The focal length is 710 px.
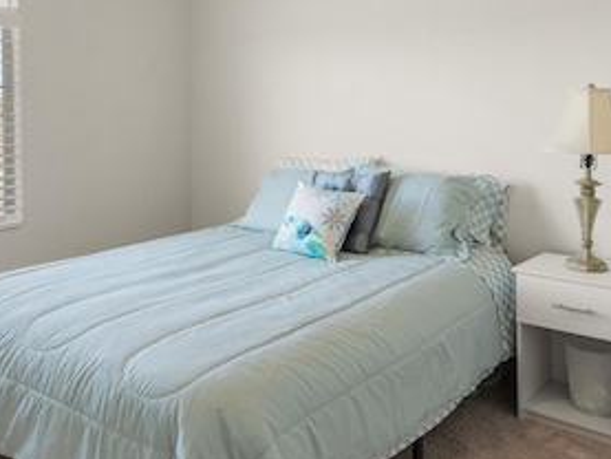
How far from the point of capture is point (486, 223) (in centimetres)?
325

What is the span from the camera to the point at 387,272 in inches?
110

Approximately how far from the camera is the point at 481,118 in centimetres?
337

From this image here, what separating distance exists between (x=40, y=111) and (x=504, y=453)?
8.71ft

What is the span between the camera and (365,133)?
3736 mm

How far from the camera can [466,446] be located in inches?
110

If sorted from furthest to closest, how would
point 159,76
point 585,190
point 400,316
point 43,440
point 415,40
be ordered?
point 159,76 → point 415,40 → point 585,190 → point 400,316 → point 43,440

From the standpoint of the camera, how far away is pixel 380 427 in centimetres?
215

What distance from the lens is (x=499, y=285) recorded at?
299 cm

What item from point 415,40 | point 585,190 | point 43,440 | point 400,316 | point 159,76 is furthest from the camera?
point 159,76

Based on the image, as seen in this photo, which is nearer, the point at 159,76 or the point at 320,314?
the point at 320,314

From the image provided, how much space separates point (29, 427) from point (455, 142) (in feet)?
7.55

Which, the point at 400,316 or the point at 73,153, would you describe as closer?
the point at 400,316

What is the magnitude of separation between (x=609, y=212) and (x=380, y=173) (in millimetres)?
920

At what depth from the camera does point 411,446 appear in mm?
2567

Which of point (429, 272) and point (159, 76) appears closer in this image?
point (429, 272)

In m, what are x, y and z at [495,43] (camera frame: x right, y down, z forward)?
(0.84, -0.85, 3.29)

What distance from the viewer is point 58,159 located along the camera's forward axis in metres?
3.70

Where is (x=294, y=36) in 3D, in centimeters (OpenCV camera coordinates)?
(-7, -109, 393)

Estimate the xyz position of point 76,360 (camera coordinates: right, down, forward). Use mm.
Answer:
(-640, 365, 1925)

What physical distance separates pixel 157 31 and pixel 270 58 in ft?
2.45

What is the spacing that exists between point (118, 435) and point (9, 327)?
601 mm

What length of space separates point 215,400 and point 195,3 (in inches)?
128
